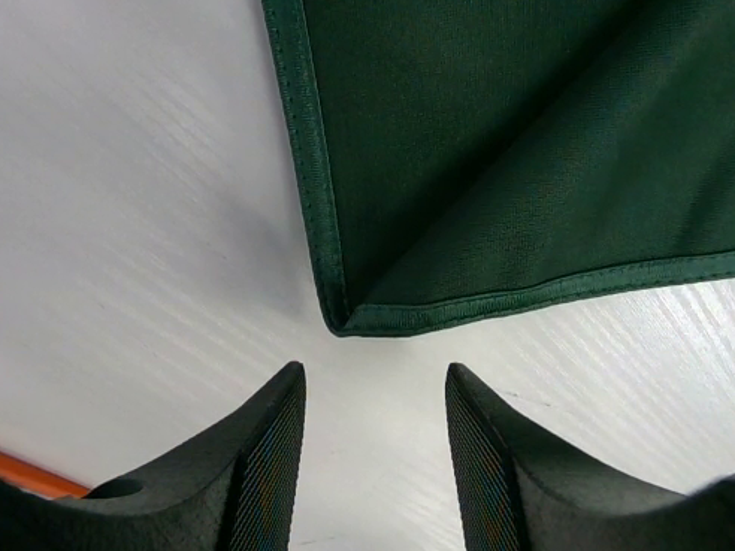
**Which lies at the greater depth: the spot at column 704, row 265 or the spot at column 212, row 518?**
From the camera's viewpoint, the farther of the spot at column 704, row 265 and the spot at column 212, row 518 is the spot at column 704, row 265.

**Can you tell how far the spot at column 64, row 147 is from the camera?**
The camera sees the spot at column 64, row 147 at a depth of 13.5 cm.

**Give me the range from the camera to the spot at column 304, row 181.**
The distance from the camera to the spot at column 304, row 181 is 13.9 cm.

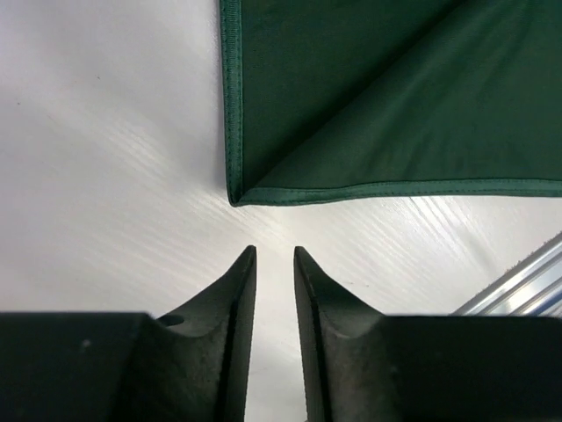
**Which lies at the greater depth: the spot at column 244, row 286 or the spot at column 283, row 84?**
From the camera's viewpoint, the farther of the spot at column 244, row 286 and the spot at column 283, row 84 is the spot at column 283, row 84.

**Can you tell how far the spot at column 519, row 139 is from the camera?**
The camera sees the spot at column 519, row 139 at a depth of 18.4 cm.

**Give me the range from the camera to the spot at column 124, row 193.**
The distance from the camera to the spot at column 124, row 193 is 15.9 cm.

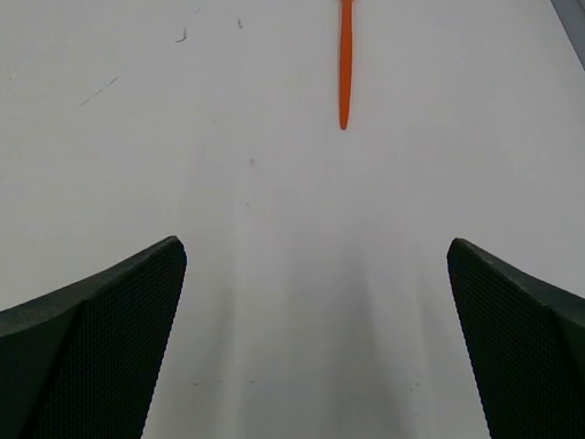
**Which lies at the greater depth: the spot at column 151, row 308 or the spot at column 345, row 350?**
From the camera's viewpoint, the farther of the spot at column 151, row 308 and the spot at column 345, row 350 is the spot at column 345, row 350.

**Can you tell how far the spot at column 336, row 247 is from the camera?**
The camera sees the spot at column 336, row 247 at a depth of 23.6 cm.

**Give me the range from the camera to the spot at column 268, row 73.**
The distance from the camera to the spot at column 268, row 73 is 29.7 cm.

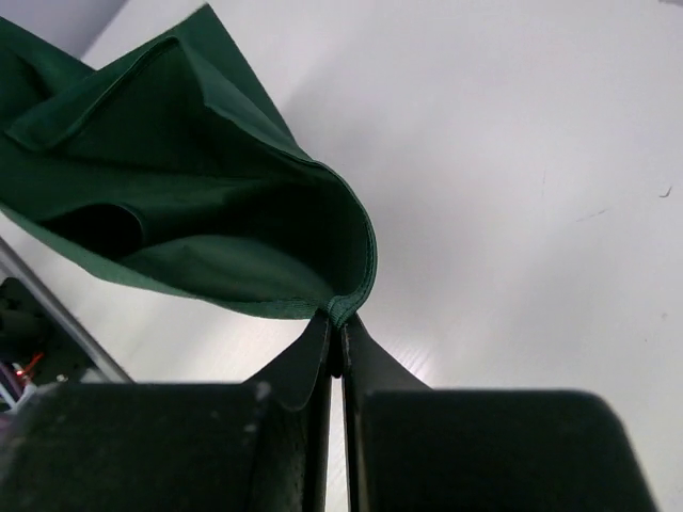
**Which lies at the greater depth: the spot at column 543, row 495 or the spot at column 536, row 190?**
From the camera's viewpoint, the farther of the spot at column 543, row 495 and the spot at column 536, row 190 is the spot at column 536, row 190.

**Can you tell how far the spot at column 438, row 248 is from the camera?**
The camera sees the spot at column 438, row 248 at a depth of 45.1 cm.

**Give me the range from the camera to the spot at column 113, row 396.**
The distance from the camera to the spot at column 113, row 396 is 3.3 cm.

